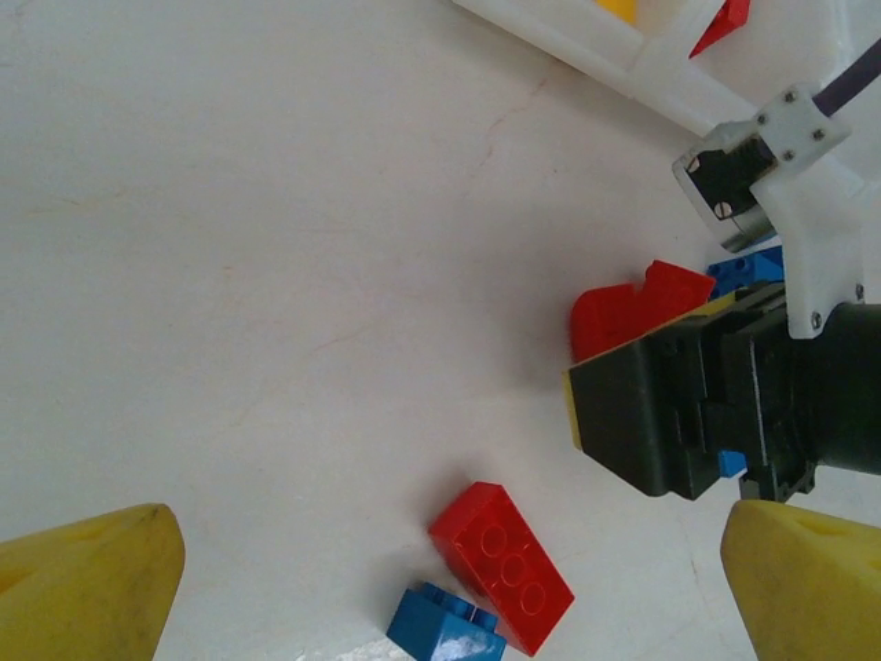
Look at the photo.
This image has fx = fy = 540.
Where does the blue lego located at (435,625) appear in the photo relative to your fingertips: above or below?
below

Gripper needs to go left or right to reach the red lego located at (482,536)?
right

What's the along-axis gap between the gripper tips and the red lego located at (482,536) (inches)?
3.5

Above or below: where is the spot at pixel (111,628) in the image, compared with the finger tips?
below

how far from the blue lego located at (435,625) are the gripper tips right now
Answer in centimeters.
12.2

